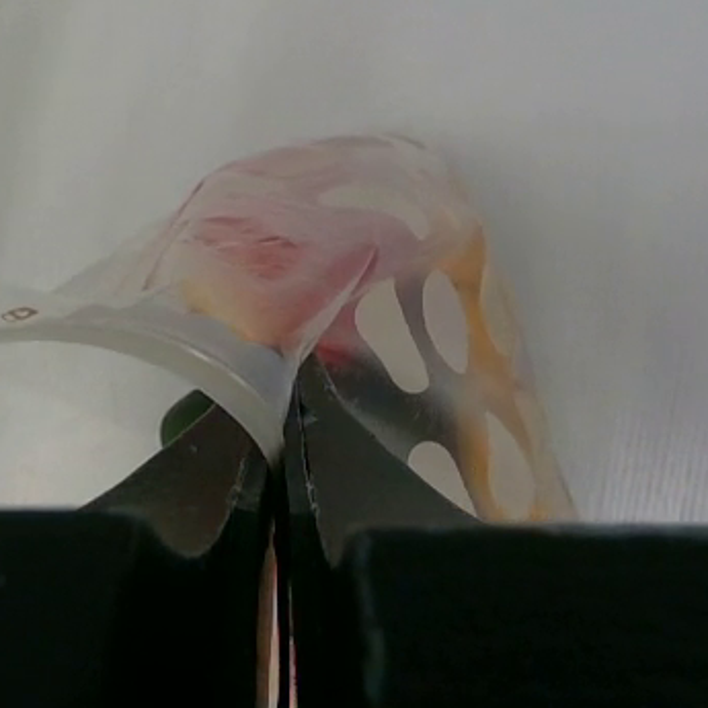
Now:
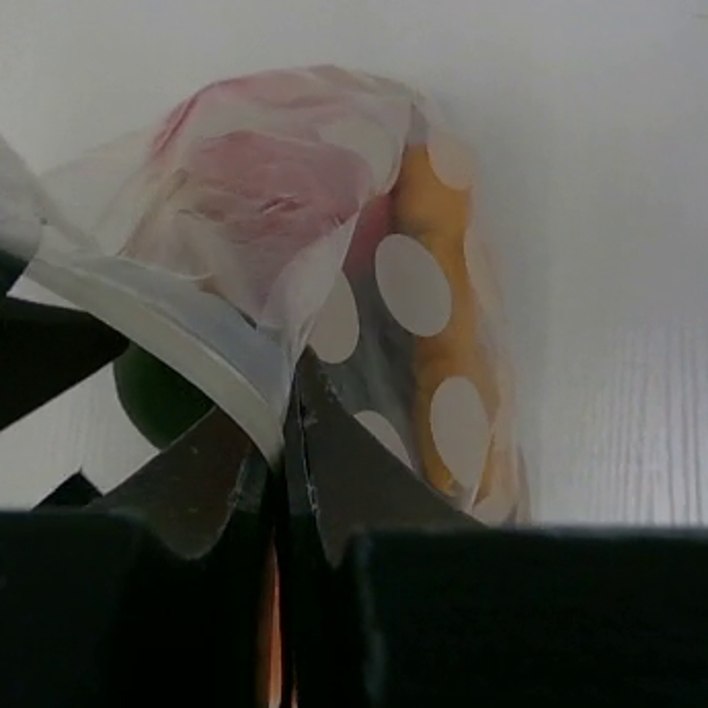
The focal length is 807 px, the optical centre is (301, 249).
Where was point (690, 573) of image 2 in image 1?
on the gripper
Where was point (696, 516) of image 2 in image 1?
out of view
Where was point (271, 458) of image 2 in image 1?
on the gripper
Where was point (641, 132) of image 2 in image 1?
out of view
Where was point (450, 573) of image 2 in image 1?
on the gripper
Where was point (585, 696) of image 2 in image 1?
on the gripper
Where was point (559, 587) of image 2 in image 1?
on the gripper
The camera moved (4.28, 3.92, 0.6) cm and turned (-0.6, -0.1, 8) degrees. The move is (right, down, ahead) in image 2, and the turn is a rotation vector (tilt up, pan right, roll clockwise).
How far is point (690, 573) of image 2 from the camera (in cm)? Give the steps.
Same point in image 1: it moves with the camera, so can't triangulate
Estimated depth ≈ 3.2 cm
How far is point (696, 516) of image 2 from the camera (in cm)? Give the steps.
Same point in image 1: out of view, so can't triangulate
Estimated depth ≈ 29.5 cm
